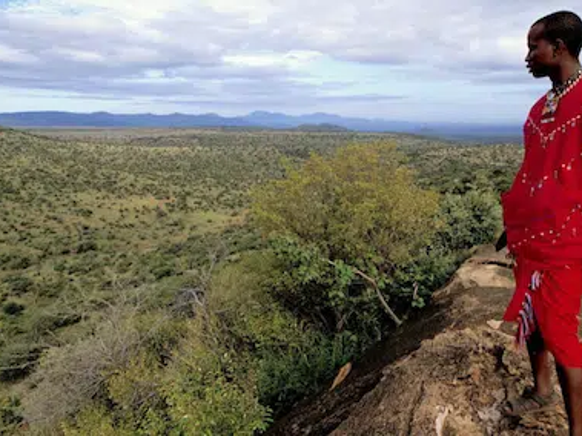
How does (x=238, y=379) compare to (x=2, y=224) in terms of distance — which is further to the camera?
(x=2, y=224)

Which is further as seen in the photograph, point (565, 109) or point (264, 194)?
point (264, 194)

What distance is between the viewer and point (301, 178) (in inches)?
446

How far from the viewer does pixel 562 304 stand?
2418mm

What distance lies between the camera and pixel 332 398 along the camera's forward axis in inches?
181

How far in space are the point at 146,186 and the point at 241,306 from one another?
170 ft

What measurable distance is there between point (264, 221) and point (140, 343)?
4.99 m

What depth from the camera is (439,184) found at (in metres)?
25.8

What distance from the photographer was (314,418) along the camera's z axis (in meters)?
4.38

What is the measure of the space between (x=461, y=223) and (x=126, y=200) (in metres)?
49.4

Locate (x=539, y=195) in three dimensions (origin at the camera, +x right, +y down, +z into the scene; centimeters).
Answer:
(132, -12, 242)

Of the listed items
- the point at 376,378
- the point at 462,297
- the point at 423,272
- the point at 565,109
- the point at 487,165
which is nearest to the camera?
the point at 565,109

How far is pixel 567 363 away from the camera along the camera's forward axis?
2458mm

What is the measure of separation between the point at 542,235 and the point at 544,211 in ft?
0.44

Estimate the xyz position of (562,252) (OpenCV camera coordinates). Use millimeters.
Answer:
(1402, 178, 2343)

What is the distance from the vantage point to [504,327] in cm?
420

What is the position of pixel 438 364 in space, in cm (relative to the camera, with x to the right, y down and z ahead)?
(123, 122, 382)

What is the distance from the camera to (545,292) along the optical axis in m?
2.45

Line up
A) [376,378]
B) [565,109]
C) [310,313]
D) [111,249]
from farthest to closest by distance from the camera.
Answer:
1. [111,249]
2. [310,313]
3. [376,378]
4. [565,109]

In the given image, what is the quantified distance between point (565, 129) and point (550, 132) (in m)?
0.11

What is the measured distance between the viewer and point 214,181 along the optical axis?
222 feet

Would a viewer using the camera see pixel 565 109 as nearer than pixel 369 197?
Yes

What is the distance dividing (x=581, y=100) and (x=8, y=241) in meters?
46.7
